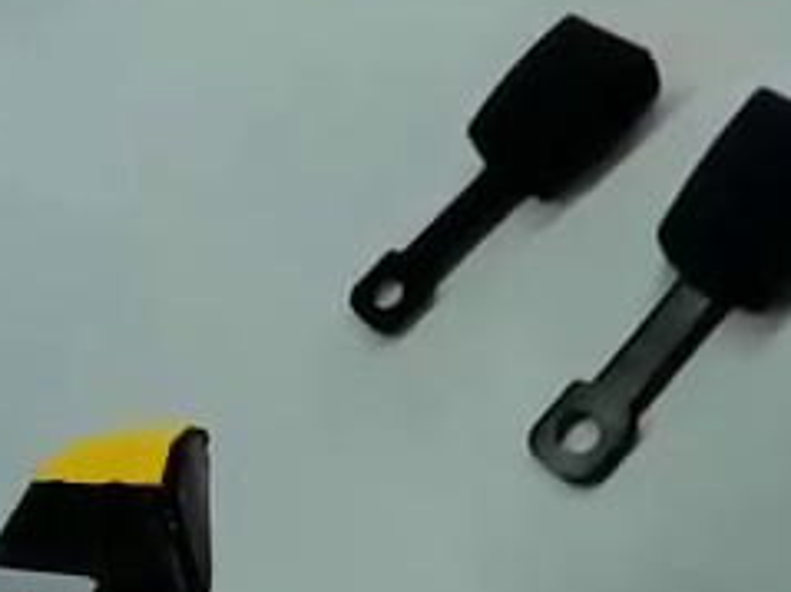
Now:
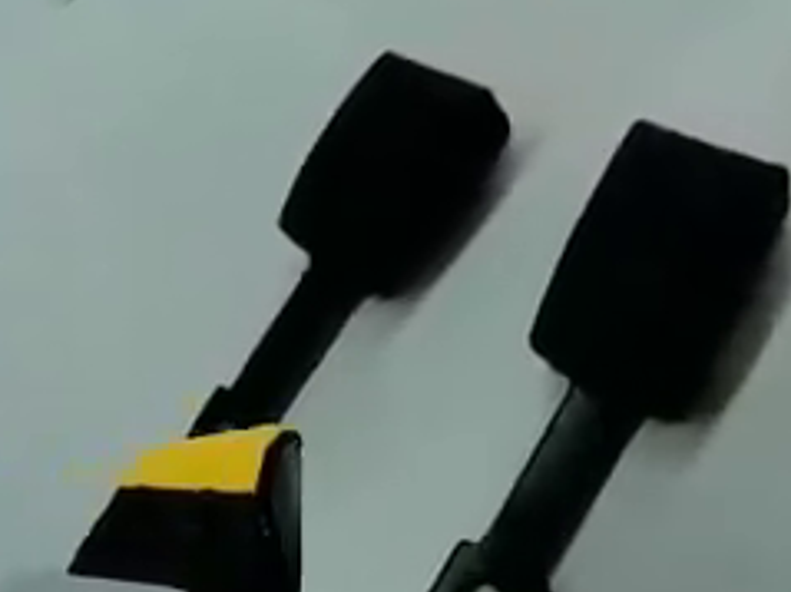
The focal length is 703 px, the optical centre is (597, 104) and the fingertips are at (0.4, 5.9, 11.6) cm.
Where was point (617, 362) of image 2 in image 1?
[717, 264]
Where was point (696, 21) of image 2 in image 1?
out of view
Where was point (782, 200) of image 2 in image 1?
out of view
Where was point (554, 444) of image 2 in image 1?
[659, 319]
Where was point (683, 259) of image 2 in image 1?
[779, 188]
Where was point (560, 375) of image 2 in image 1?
[673, 267]
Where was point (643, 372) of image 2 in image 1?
[736, 273]
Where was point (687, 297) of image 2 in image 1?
[778, 215]
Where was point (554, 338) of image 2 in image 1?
[674, 238]
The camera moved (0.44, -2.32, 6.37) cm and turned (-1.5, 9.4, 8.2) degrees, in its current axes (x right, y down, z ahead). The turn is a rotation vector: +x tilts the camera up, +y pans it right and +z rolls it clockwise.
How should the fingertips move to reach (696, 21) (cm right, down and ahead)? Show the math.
In image 1: out of view, so can't triangulate
Depth by eye ≈ 25.9 cm
Right of the camera = (x − centre x) × depth ÷ focal length = (696 − 597) × 25.9 ÷ 703 = 3.6 cm
Down from the camera = (y − centre y) × depth ÷ focal length = (21 − 104) × 25.9 ÷ 703 = -3.1 cm
From the fingertips = (right, down, depth) − fingertips = (3.6, -3.1, 25.9) − (0.4, 5.9, 11.6) = (3.2, -9.0, 14.3) cm
Between the fingers? no
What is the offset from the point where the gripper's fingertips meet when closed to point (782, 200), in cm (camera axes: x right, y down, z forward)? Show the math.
In image 1: out of view, so can't triangulate
Depth by eye ≈ 17.8 cm
Right of the camera = (x − centre x) × depth ÷ focal length = (782 − 597) × 17.8 ÷ 703 = 4.7 cm
Down from the camera = (y − centre y) × depth ÷ focal length = (200 − 104) × 17.8 ÷ 703 = 2.4 cm
From the fingertips = (right, down, depth) − fingertips = (4.7, 2.4, 17.8) − (0.4, 5.9, 11.6) = (4.3, -3.5, 6.2) cm
Between the fingers? no
